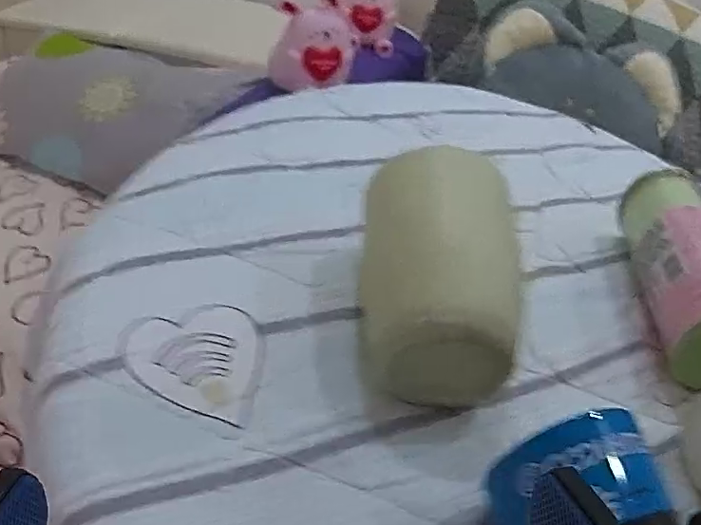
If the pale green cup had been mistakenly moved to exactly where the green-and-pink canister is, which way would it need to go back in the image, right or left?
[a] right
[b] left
b
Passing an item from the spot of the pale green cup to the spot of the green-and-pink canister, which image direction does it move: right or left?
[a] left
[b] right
b
